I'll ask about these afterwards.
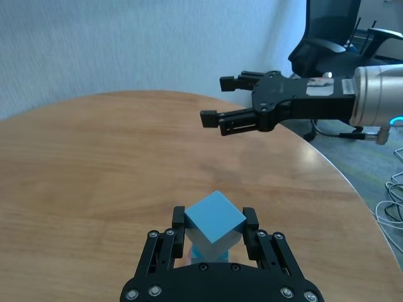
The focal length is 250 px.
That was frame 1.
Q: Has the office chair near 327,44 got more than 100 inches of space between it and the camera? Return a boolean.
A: False
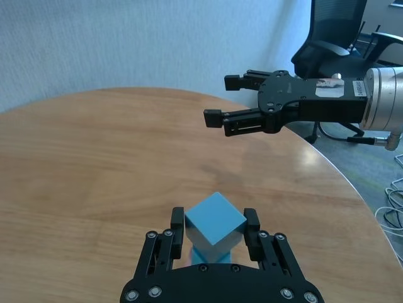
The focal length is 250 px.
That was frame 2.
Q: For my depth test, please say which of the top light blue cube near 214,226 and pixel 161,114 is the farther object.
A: pixel 161,114
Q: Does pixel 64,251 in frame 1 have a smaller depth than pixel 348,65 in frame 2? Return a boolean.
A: True
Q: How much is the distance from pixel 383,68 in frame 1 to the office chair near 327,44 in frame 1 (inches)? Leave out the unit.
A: 50.3
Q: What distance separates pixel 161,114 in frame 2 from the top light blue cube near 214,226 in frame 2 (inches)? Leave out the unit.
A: 11.8
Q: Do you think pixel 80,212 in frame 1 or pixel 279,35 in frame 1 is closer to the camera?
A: pixel 80,212 in frame 1
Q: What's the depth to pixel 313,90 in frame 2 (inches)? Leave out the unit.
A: 9.5
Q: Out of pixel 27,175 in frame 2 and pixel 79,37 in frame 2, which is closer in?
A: pixel 27,175 in frame 2
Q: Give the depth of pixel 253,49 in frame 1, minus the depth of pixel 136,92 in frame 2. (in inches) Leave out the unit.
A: 29.9
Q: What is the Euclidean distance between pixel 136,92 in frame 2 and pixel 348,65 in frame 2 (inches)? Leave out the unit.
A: 61.7
